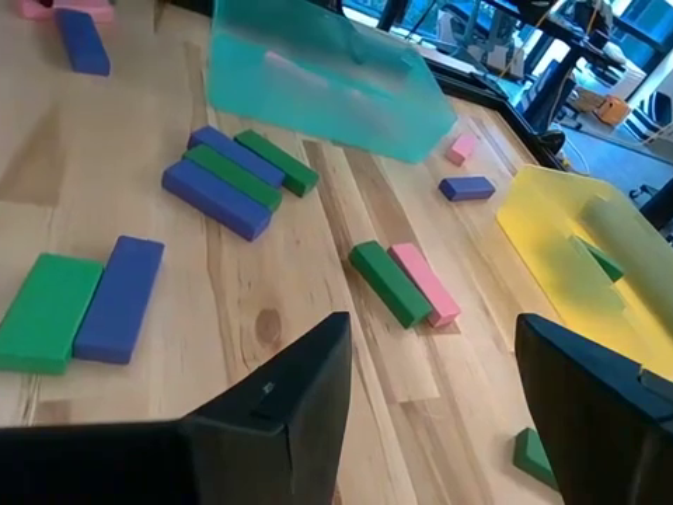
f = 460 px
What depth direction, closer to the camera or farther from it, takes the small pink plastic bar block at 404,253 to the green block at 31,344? closer
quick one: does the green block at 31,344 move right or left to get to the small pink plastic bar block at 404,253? right
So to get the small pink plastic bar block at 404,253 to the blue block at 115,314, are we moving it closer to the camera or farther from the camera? closer
